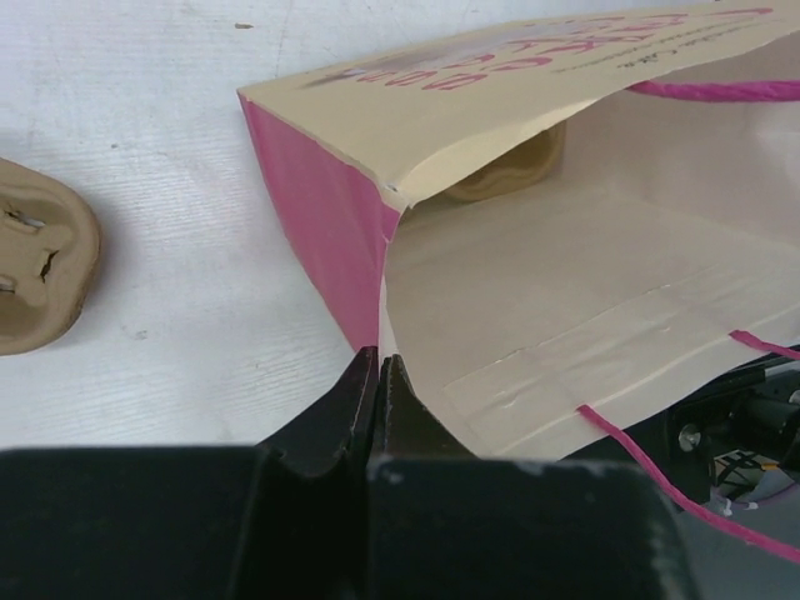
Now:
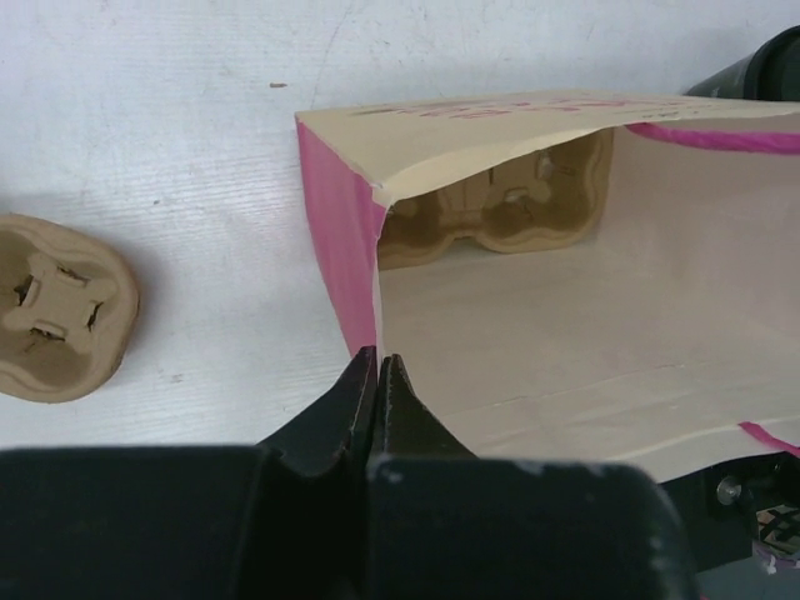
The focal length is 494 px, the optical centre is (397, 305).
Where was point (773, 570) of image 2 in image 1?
[729, 512]
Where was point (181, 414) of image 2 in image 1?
[147, 373]
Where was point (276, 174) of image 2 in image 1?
[244, 119]
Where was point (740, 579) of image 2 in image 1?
[700, 523]
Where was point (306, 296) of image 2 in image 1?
[278, 248]
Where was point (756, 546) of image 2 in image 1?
[714, 492]
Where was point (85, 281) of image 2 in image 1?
[37, 228]
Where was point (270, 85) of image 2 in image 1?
[235, 26]
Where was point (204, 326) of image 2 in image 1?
[170, 279]
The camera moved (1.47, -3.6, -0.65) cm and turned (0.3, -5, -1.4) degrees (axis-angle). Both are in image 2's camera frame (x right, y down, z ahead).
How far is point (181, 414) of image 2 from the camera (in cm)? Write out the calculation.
Match in image 1: (147, 373)
Lens distortion: small
Without the rotation = (147, 373) rotated by (-0.3, 5, 1.4) degrees = (197, 368)
Shift in y = 368 - 414 = -46 px
Pixels from centre = 368 - 305 = 63 px
Depth = (focal length · move down - pixels from centre · move ahead) / shift = (494 · (-3.6) - 63 · (-0.65)) / (-46) = (-1778.4 - (-40.95)) / (-46) = -1737.45 / (-46) = 37.8 cm
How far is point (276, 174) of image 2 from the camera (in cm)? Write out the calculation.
Match in image 1: (244, 119)
Lens distortion: small
Without the rotation = (244, 119) rotated by (-0.3, 5, 1.4) degrees = (295, 123)
Shift in y = 123 - 174 = -51 px
Pixels from centre = 123 - 305 = -182 px
Depth = (focal length · move down - pixels from centre · move ahead) / shift = (494 · (-3.6) - (-182) · (-0.65)) / (-51) = (-1778.4 - 118.3) / (-51) = -1896.7 / (-51) = 37.2 cm
